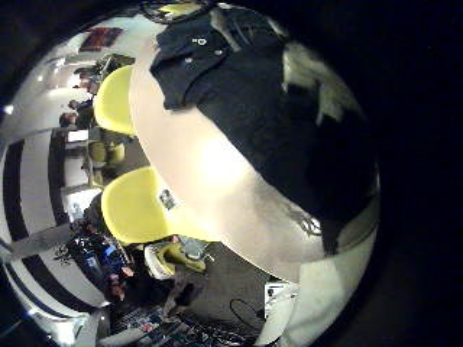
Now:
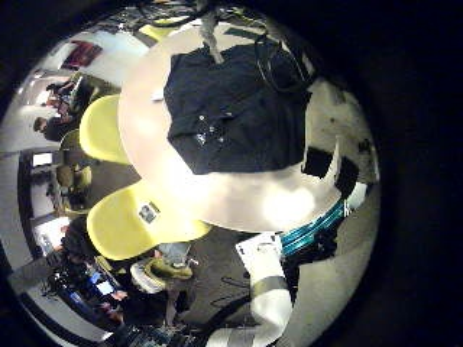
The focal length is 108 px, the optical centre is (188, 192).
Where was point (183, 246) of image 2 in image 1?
[200, 242]
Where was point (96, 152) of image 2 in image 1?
[108, 122]
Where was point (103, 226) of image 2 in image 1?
[117, 204]
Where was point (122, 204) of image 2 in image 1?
[141, 184]
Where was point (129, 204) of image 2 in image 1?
[149, 185]
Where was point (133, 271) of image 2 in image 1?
[147, 252]
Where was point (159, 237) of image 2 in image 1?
[176, 227]
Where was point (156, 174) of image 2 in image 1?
[160, 144]
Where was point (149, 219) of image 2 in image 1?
[169, 204]
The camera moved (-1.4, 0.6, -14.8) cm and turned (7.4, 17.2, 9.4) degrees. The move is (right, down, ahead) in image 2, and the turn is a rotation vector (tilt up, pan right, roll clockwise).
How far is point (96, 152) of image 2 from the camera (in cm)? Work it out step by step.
Match in image 1: (108, 122)
Lens distortion: too large to triangulate
Depth ≈ 37.4 cm
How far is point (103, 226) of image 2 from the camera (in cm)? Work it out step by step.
Match in image 1: (117, 204)
Lens distortion: too large to triangulate
Depth ≈ 55.8 cm
